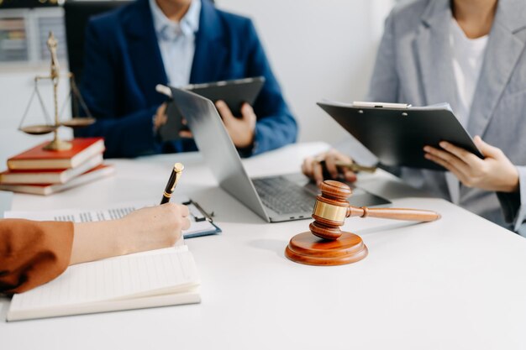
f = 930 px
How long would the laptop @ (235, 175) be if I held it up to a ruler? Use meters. 0.36 m
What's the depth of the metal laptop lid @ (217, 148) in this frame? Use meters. 1.42 m
